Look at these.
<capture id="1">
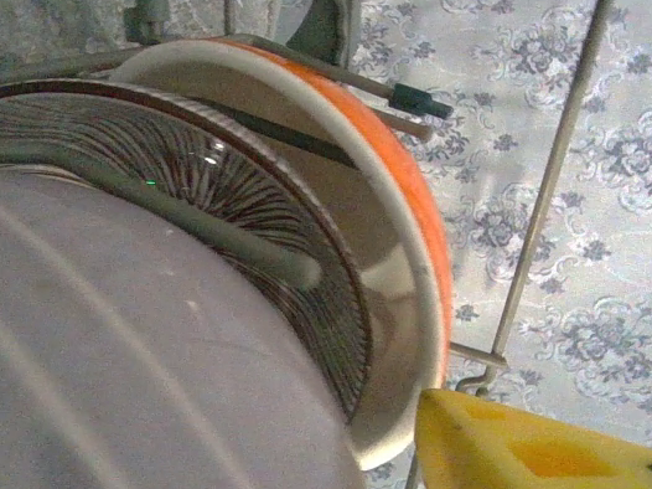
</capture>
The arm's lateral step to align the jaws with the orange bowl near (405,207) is 2.6cm to the right.
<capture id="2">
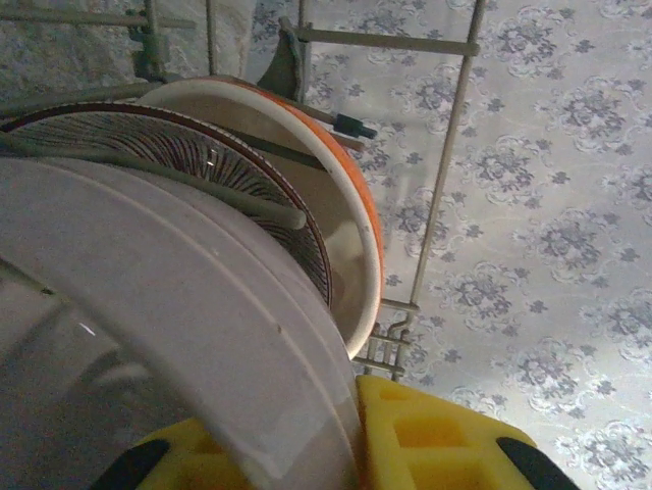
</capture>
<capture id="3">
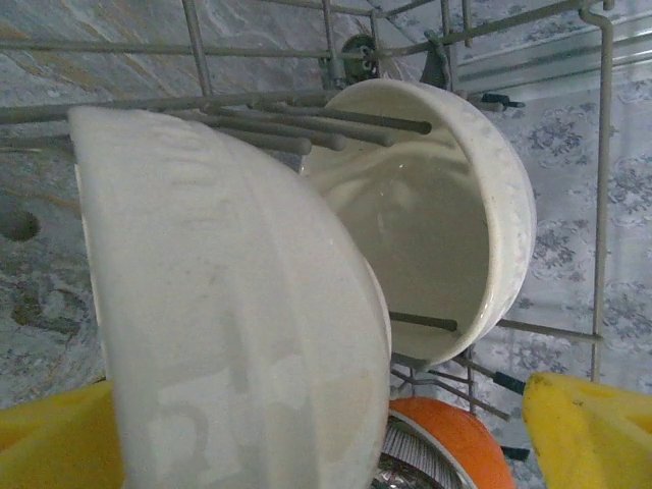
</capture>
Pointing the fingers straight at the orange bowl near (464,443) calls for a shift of 7.2cm to the right and 11.3cm down.
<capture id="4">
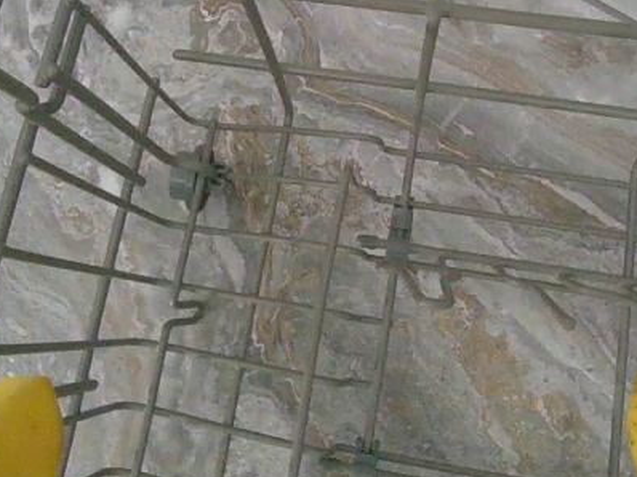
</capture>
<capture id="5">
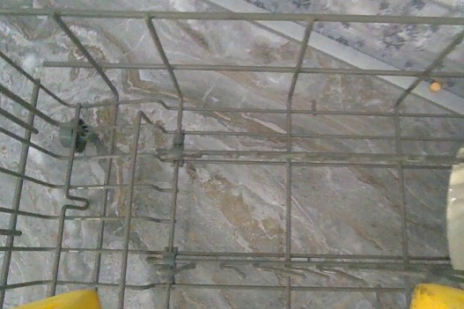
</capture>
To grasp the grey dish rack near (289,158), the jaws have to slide right.
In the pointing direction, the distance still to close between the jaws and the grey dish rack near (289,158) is 24.8cm.
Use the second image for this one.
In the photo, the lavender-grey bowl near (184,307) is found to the left of the gripper.
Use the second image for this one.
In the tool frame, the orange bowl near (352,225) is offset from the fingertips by 0.8cm to the right, 1.9cm up and 5.8cm forward.
